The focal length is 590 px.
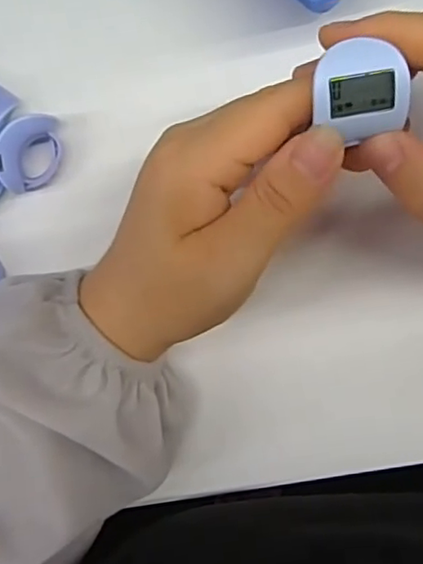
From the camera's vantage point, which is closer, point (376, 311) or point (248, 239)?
point (248, 239)

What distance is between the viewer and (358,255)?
0.287 meters

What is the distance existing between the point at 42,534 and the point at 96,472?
3.1 cm

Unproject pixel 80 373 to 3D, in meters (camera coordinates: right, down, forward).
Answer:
(-0.049, 0.034, 0.222)

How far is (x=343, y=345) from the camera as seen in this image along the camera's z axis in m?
0.292

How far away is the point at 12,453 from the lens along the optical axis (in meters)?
0.230

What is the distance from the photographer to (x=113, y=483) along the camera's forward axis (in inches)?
9.33

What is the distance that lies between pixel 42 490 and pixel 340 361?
0.147 meters

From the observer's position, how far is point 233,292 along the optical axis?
196 mm

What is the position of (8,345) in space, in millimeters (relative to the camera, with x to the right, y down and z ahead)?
(-74, 23, 216)

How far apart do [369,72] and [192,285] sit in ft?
0.286

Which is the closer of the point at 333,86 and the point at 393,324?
the point at 333,86

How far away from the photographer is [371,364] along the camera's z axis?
291 mm

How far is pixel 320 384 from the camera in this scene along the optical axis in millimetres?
293

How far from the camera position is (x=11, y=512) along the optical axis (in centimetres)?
23.1

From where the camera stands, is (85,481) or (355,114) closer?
(355,114)

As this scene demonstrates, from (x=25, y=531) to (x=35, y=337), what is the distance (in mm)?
75

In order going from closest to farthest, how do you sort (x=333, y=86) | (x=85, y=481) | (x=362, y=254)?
(x=333, y=86) → (x=85, y=481) → (x=362, y=254)

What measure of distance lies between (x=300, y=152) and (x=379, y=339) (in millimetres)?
133

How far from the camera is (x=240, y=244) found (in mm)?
191

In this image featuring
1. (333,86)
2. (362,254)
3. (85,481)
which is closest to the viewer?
(333,86)

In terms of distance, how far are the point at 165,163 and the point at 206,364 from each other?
12.2 cm

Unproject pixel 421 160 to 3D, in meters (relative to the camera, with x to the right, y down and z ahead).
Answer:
(0.067, -0.039, 0.189)
